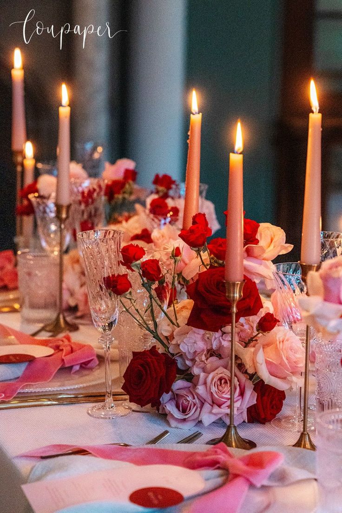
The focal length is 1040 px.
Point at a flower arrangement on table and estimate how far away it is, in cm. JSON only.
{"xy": [208, 333], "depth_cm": 134.2}
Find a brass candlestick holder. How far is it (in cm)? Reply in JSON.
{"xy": [305, 434], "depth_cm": 125.6}
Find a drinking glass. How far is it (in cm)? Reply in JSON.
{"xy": [103, 302], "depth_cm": 137.6}
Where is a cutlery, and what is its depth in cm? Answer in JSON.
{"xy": [120, 444], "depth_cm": 125.6}
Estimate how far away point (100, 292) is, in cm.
137.4
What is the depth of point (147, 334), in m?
1.440
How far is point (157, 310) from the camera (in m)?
1.421
